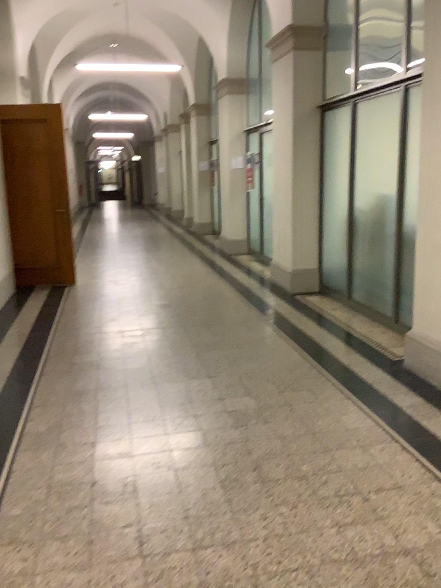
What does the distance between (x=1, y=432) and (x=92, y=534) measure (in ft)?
3.94

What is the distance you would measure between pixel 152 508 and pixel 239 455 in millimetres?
609

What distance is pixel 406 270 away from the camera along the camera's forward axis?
4.05 metres

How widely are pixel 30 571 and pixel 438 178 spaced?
3251 mm

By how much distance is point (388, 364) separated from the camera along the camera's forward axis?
4.23 meters

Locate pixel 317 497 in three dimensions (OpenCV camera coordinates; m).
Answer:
(0.44, 0.93, 2.57)

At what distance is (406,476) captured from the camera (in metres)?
2.72

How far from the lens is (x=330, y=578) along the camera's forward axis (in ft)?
6.79

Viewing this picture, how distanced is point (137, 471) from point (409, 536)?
129 centimetres

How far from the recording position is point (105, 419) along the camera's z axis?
3.40 metres

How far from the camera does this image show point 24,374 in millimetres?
4187

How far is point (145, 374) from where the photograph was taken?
4.10 meters

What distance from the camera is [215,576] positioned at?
82.8 inches

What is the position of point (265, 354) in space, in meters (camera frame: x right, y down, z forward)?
(0.36, 0.48, 4.52)

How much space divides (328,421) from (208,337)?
1763mm

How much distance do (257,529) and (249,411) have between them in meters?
1.16

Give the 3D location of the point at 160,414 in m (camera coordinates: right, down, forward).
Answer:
(-0.37, 0.74, 3.46)

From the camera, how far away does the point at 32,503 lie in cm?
257
